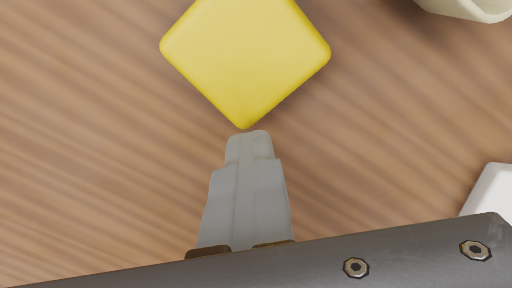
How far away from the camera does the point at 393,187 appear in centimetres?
20.1

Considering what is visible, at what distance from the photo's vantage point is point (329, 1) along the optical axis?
14.9cm

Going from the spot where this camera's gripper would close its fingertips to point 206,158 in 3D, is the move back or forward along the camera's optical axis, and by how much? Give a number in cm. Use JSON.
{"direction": "forward", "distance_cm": 3.7}

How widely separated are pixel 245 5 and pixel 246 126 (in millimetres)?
56

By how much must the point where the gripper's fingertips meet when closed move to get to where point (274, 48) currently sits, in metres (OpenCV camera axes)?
(0.010, -0.045, -0.015)

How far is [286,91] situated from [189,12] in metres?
0.055

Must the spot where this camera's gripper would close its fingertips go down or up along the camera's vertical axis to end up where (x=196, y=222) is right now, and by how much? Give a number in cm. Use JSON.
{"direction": "down", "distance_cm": 5.2}

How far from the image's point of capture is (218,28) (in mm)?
134

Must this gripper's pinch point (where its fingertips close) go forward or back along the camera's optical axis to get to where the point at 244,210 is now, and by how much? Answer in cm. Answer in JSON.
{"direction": "back", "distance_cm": 5.5}

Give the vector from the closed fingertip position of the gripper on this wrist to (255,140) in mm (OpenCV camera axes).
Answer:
(2, -4, -16)

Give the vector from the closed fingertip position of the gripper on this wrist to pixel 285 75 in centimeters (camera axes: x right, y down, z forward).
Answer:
(1.6, -3.4, -0.9)

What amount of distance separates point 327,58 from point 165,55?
7.4cm

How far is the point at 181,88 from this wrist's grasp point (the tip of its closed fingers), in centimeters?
5.3

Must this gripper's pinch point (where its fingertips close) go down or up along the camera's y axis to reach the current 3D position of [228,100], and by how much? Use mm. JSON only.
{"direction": "up", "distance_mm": 24}

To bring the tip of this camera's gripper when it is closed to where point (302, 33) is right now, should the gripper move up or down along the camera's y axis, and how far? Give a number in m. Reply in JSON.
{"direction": "up", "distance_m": 0.051}

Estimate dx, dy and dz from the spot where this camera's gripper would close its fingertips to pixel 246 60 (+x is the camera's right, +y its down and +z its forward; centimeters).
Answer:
(-0.2, -4.0, -1.3)

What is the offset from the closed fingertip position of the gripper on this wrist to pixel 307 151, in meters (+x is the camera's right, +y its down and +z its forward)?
(0.033, 0.002, 0.035)

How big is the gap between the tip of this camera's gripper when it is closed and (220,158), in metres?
0.043

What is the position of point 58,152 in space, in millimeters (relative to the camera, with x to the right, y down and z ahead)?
(-120, 5, 187)

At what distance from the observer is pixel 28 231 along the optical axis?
217 mm
